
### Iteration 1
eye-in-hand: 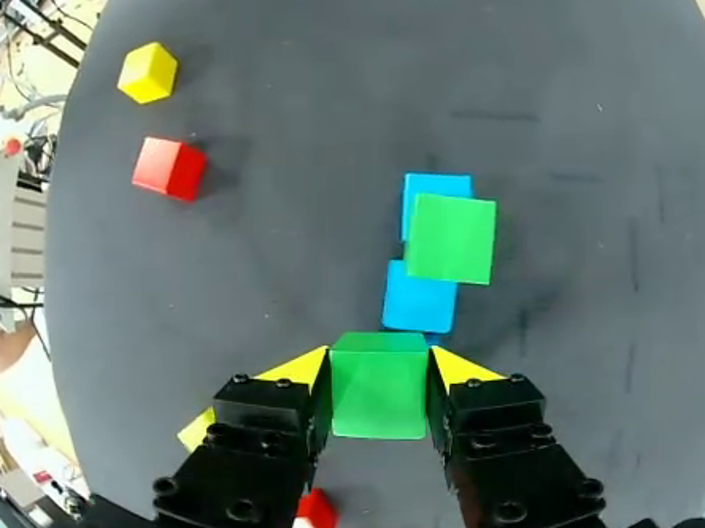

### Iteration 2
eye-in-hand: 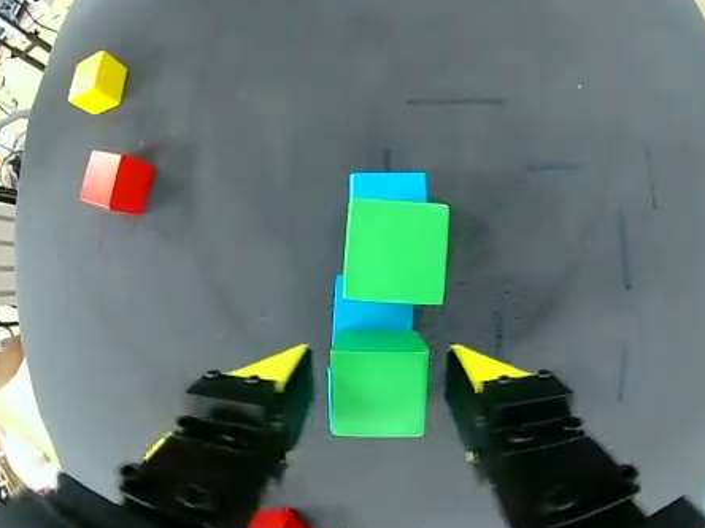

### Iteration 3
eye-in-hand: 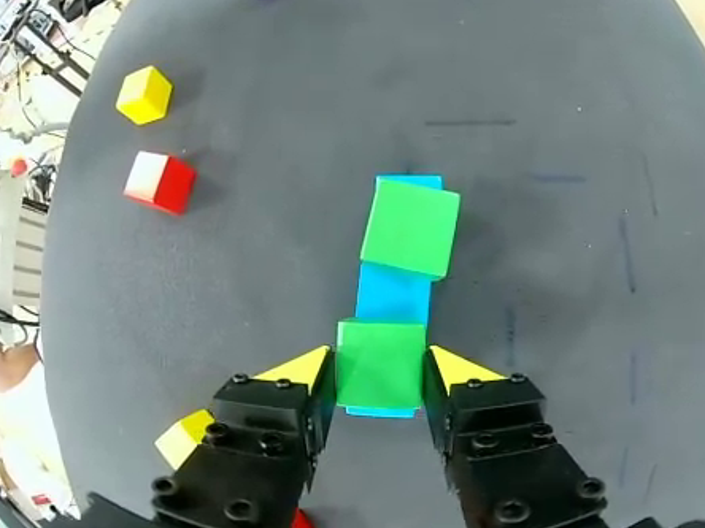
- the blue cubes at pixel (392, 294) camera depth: 13.7 cm
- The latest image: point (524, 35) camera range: 17.1 cm
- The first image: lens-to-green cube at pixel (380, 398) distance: 9.5 cm
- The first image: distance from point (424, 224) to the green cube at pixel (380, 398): 5.9 cm
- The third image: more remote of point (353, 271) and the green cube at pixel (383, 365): Point (353, 271)
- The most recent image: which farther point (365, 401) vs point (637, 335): Point (637, 335)
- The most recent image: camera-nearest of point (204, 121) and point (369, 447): Point (369, 447)
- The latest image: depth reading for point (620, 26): 15.7 cm
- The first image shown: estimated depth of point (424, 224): 11.2 cm
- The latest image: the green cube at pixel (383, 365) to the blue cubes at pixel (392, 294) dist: 4.2 cm
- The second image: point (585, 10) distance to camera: 13.3 cm
